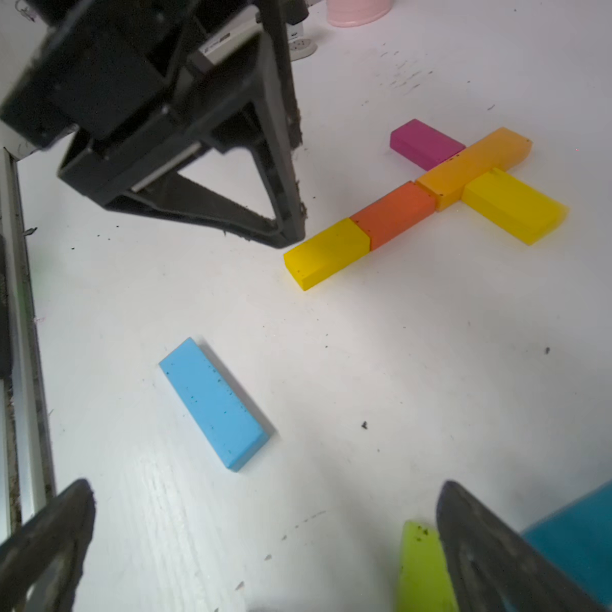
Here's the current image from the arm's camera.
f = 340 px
**How long is the light blue block at (x=212, y=403) at its longest point, in inches?**
3.4 in.

**Estimate the camera's range to the light blue block at (x=212, y=403). Measure in inches.**
8.5 in.

**For my lab report, what is the width of the light blue block at (x=212, y=403), in inches?**
1.1 in.

